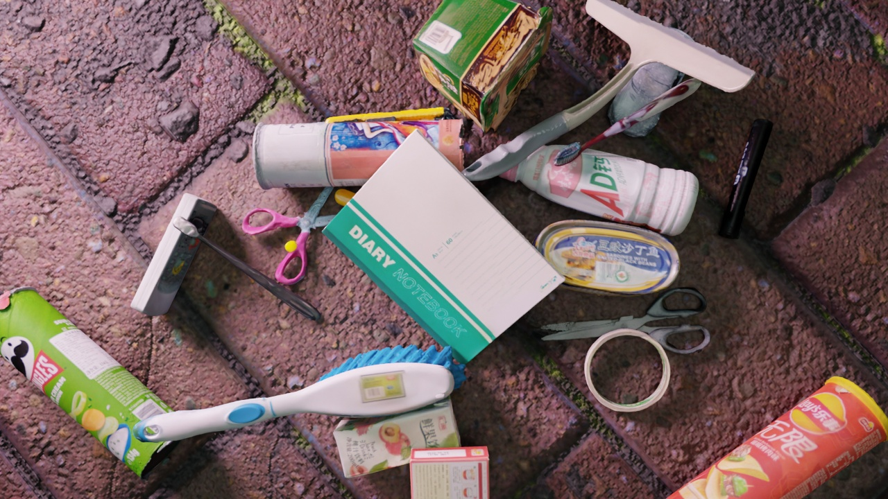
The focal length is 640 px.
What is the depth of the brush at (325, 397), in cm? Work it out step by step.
Edge pixels: (138, 439), (464, 374)
Real span across the line of sight ≈ 33.3 cm
Span in pixels = √((464 - 138)² + (439 - 374)²) = 332 px
Depth = focal length · real span / span in pixels = 640 · 33.3 / 332 = 64.2 cm
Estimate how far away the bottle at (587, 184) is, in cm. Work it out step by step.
Edge pixels: (502, 173), (690, 218)
Real span across the line of sight ≈ 20.1 cm
Span in pixels = √((690 - 502)² + (218 - 173)²) = 193 px
Depth = focal length · real span / span in pixels = 640 · 20.1 / 193 = 66.7 cm
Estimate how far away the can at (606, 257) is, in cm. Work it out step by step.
Edge pixels: (535, 247), (679, 263)
Real span across the line of sight ≈ 15.0 cm
Span in pixels = √((679 - 535)² + (263 - 247)²) = 145 px
Depth = focal length · real span / span in pixels = 640 · 15.0 / 145 = 66.2 cm
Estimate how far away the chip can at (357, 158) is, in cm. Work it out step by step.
Edge pixels: (252, 157), (461, 149)
Real span across the line of sight ≈ 22.0 cm
Span in pixels = √((461 - 252)² + (157 - 149)²) = 209 px
Depth = focal length · real span / span in pixels = 640 · 22.0 / 209 = 67.4 cm
